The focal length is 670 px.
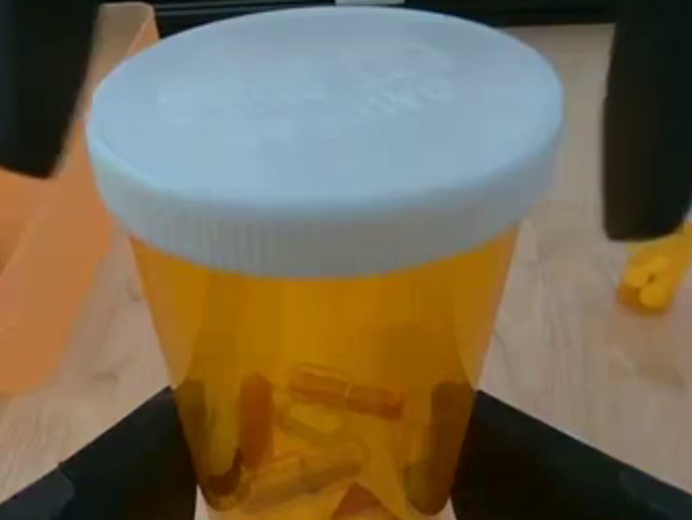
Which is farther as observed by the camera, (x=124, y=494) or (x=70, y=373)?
(x=70, y=373)

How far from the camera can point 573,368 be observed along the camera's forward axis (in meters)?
0.284

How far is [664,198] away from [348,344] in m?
0.033

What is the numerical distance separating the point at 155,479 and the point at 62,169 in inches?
9.53

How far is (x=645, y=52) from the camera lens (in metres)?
0.070

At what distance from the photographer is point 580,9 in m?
0.488

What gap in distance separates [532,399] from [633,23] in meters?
0.220

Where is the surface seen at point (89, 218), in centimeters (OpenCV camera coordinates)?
(-12.7, -2.0, 31.7)

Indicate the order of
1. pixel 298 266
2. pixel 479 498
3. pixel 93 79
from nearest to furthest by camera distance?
1. pixel 298 266
2. pixel 479 498
3. pixel 93 79

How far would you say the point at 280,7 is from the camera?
0.513m

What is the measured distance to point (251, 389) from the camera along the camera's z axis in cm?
6.5

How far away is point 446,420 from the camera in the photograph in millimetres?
76

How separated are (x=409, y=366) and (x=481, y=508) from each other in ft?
0.123

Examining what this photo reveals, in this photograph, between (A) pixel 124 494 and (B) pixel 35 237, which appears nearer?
(A) pixel 124 494

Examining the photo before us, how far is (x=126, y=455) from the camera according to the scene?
7.5cm

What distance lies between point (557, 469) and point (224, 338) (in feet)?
0.135

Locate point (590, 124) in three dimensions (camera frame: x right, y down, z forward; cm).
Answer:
(13.9, -7.7, 40.8)

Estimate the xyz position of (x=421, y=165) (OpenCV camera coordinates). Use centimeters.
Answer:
(0.6, -0.7, 5.3)

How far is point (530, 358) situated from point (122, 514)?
247 millimetres

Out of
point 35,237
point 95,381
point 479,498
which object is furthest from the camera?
point 95,381

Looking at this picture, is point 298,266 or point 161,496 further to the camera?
point 161,496

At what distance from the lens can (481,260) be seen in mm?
61

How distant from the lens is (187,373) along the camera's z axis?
0.227ft
